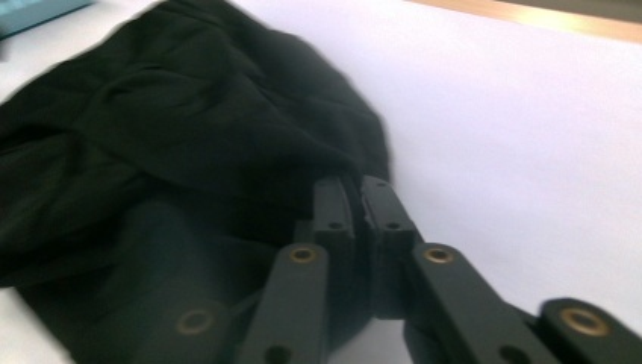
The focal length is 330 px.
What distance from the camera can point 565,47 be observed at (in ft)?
0.918

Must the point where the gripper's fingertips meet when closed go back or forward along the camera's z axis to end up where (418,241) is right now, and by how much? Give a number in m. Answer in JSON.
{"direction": "back", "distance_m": 0.031}

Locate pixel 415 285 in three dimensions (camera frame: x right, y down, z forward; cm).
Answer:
(2.0, 2.2, 6.9)

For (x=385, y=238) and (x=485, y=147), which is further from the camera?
(x=485, y=147)

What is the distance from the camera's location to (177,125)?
0.167 m

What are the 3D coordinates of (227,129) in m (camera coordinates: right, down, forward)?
(-0.045, -0.026, 0.160)

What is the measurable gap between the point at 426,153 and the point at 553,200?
72 mm

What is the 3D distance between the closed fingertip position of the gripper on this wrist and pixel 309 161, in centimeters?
4.2

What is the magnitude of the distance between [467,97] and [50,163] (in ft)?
0.861

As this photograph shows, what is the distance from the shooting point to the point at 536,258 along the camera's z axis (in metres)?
0.156

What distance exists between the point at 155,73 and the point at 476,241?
196mm

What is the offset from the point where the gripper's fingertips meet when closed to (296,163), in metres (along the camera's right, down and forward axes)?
(-0.020, -0.017, 0.037)

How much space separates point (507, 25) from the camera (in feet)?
1.017

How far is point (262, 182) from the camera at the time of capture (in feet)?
0.511

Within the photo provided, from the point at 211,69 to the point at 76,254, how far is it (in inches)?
4.55

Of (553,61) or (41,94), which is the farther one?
(553,61)

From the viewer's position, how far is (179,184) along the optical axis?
160 mm

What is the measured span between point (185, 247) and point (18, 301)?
2.89 inches

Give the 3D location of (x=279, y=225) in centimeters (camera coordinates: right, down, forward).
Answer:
(-1.8, 1.9, 14.8)

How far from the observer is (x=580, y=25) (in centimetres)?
34.9

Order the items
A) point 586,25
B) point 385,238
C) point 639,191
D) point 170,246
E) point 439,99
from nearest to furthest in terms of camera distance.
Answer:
point 385,238
point 170,246
point 639,191
point 439,99
point 586,25

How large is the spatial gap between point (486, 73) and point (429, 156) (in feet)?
0.365

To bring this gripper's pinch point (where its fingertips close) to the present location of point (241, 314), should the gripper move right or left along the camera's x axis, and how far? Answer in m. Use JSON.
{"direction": "left", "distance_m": 0.023}

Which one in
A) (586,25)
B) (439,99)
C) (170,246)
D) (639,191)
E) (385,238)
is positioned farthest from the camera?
(586,25)

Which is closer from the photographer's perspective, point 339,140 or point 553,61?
point 339,140

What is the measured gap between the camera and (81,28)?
1.072 ft

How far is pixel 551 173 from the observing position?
0.622 feet
